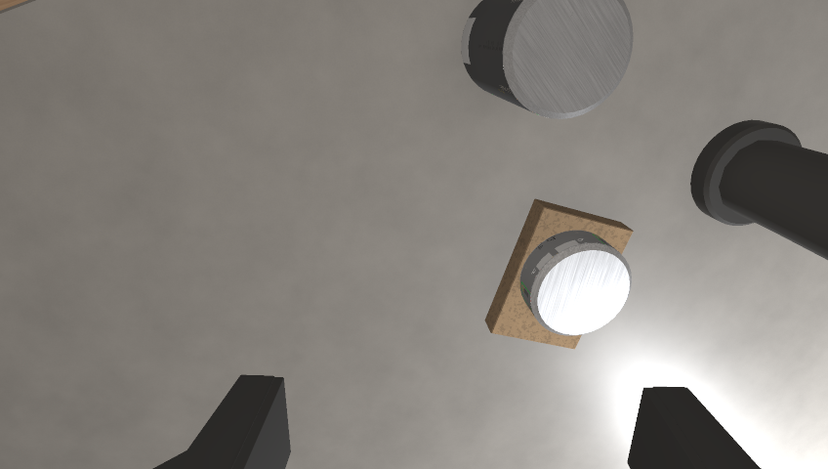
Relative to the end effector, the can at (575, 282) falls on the right.
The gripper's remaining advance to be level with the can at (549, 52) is 19 cm.
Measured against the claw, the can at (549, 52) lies right.
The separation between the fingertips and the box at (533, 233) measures 30 cm.
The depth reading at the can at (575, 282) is 39 cm.
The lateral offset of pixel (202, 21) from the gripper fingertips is 16 cm left.
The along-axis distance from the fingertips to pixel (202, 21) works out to 26 cm.
